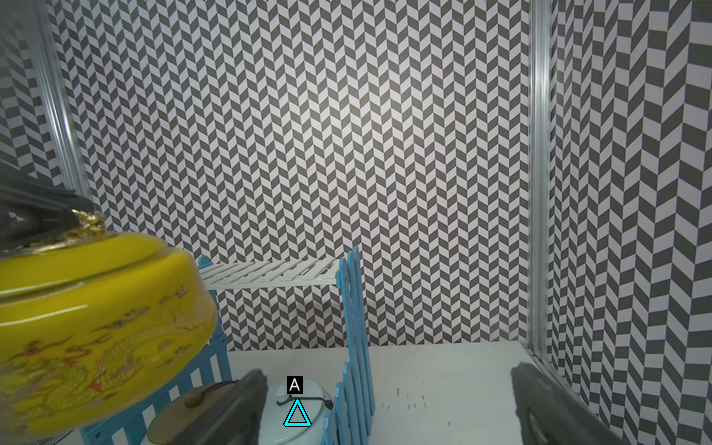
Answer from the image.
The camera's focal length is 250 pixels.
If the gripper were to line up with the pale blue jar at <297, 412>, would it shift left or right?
left
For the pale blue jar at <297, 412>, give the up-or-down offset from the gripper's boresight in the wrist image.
23 centimetres down
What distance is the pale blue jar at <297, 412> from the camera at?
30 centimetres
